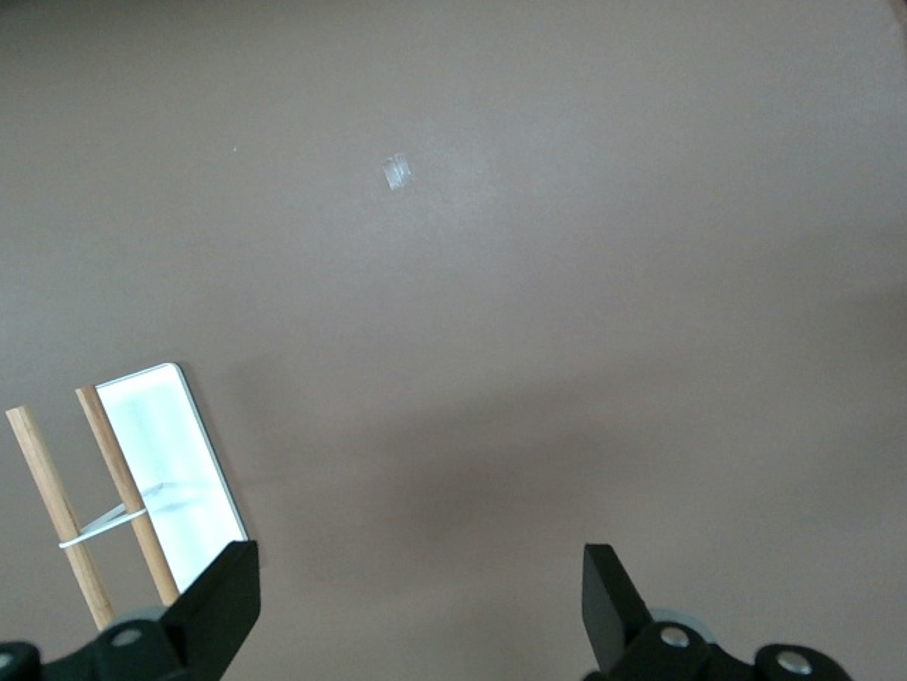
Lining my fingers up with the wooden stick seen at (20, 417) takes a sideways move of 0.343m to the left.
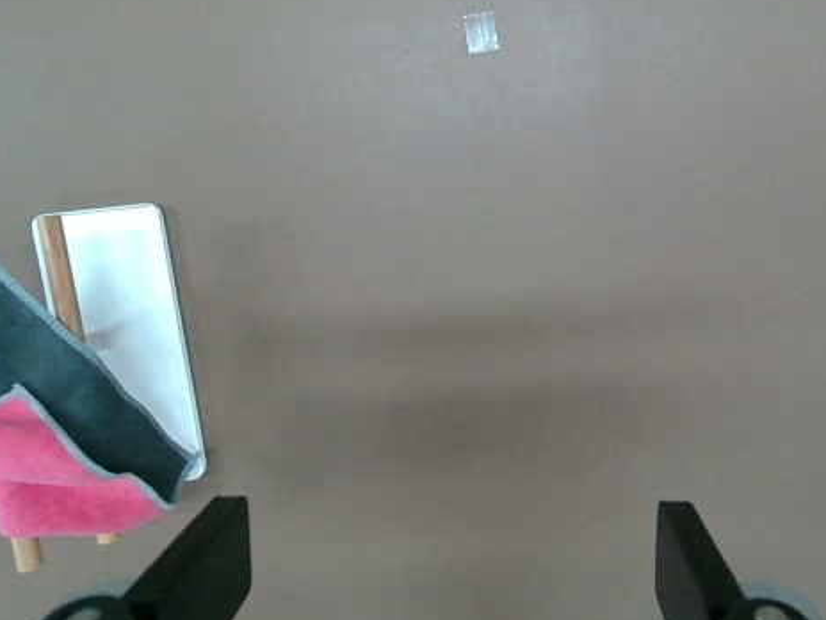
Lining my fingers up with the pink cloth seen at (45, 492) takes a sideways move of 0.298m to the left.
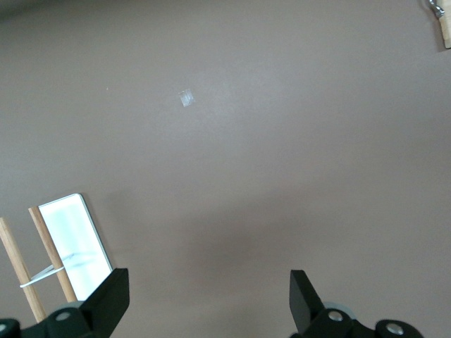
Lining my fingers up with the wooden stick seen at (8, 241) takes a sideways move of 0.347m to the left.
